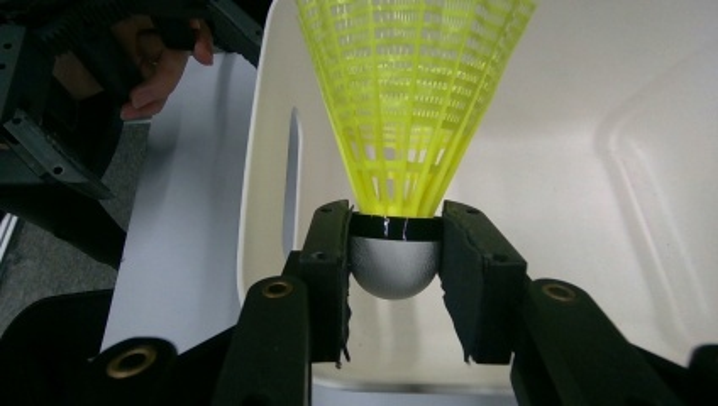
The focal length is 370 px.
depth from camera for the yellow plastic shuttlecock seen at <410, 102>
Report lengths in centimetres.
approx. 8.3 cm
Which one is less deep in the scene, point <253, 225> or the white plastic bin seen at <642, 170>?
point <253, 225>
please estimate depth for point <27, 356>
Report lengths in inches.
approx. 16.8 in
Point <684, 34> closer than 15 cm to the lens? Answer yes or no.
no
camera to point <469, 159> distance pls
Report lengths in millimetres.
approx. 284 mm
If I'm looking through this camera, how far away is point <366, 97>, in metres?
approx. 0.083 m
